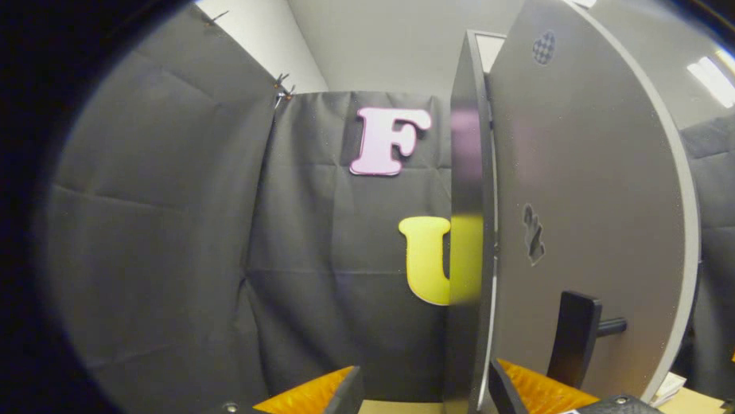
Estimate the true distance between the surface at (277,225) and the surface at (368,135).
Options: 459 cm | 51 cm | 221 cm | 106 cm
51 cm
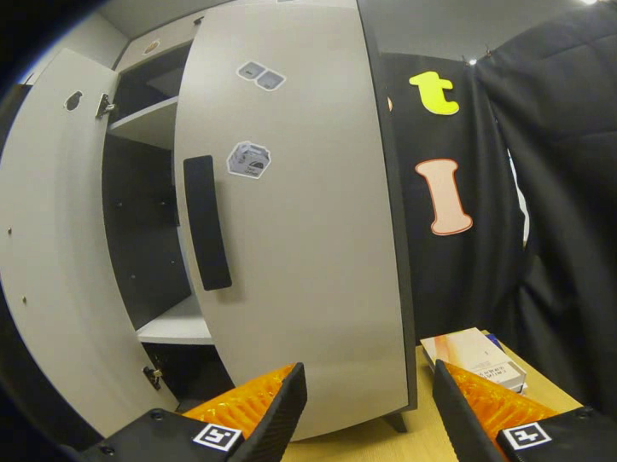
Estimate the true distance between the surface at (446,339) and the small white box @ (474,356).
Options: 13 cm | 6 cm
13 cm
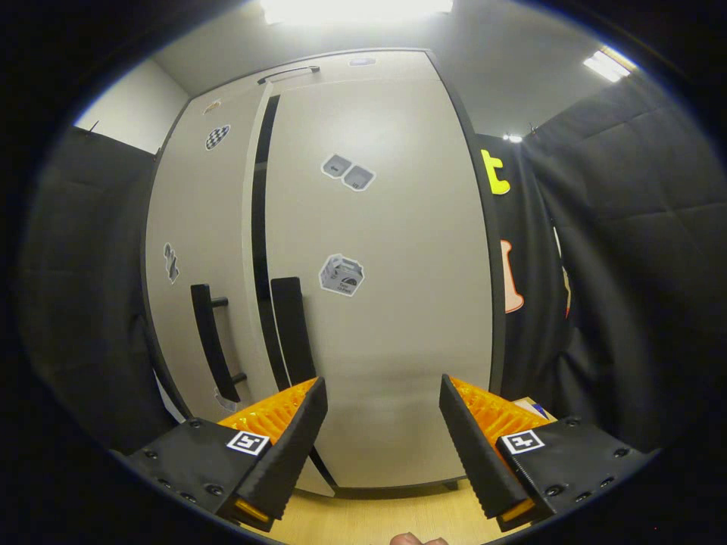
Estimate the true distance between the surface at (379,122) and the surface at (480,384).
Options: 39 cm | 5 cm | 19 cm | 10 cm
39 cm
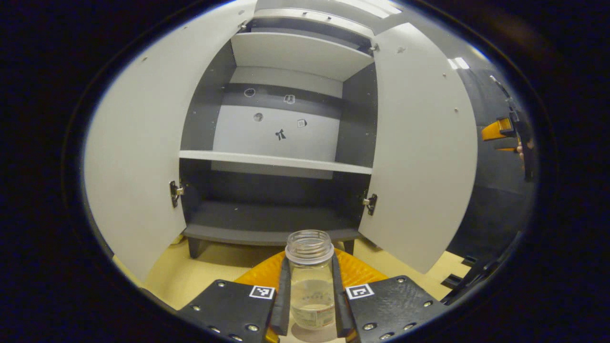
Estimate the true distance between the cabinet @ (276,143) and the surface at (432,168).
Options: 53 cm | 196 cm | 102 cm | 376 cm
53 cm
